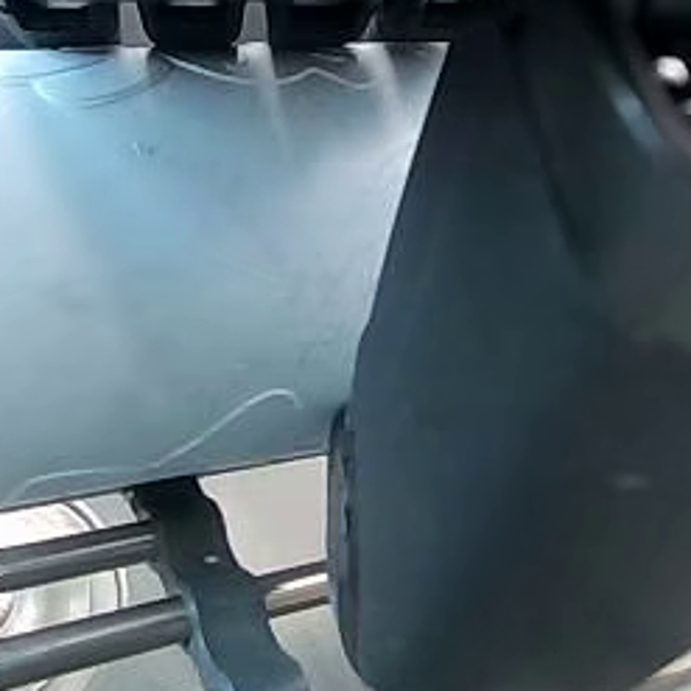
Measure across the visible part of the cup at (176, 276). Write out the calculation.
True size ≈ 5.0 cm
Endpoints: (169, 61), (183, 475)
Size in pixels = sqrt((183 - 169)^2 + (475 - 61)^2) = 414 px
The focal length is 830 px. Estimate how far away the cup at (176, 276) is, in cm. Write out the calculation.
Depth = focal length * true size / size in pixels = 830 * 5.0 / 414 = 10.0 cm
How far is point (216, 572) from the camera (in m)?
0.108
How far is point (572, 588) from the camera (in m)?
0.064
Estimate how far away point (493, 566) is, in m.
0.066
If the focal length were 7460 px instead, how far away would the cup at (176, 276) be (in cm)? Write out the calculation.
Depth = focal length * true size / size in pixels = 7460 * 5.0 / 414 = 90.1 cm
